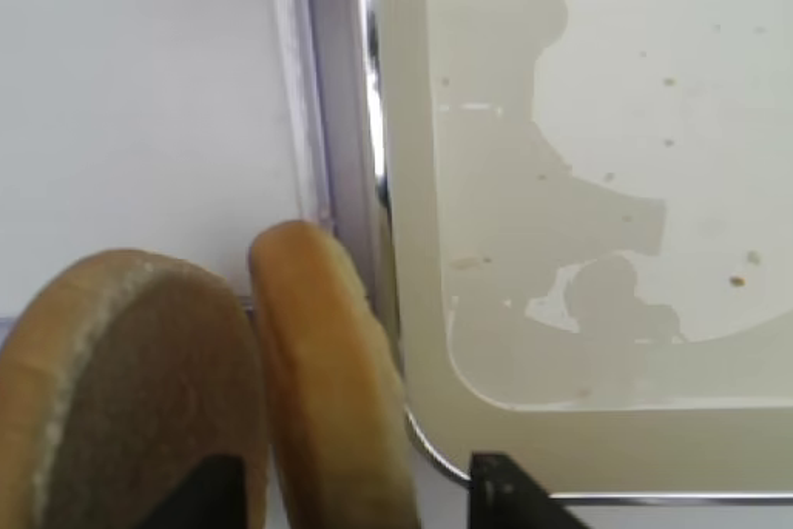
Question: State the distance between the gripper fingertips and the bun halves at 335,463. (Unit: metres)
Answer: 0.017

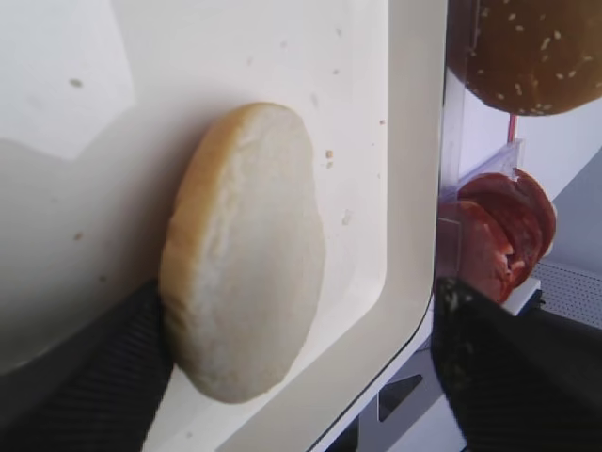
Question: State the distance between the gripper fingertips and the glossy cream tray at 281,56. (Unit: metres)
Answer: 0.090

